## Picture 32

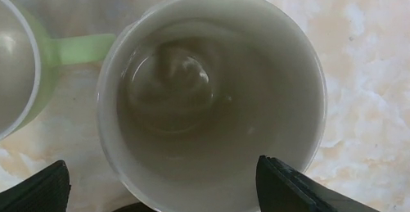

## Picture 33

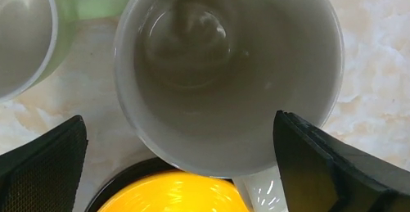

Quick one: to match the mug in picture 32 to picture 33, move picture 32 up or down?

Up.

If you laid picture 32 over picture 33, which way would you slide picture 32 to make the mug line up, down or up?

Up.

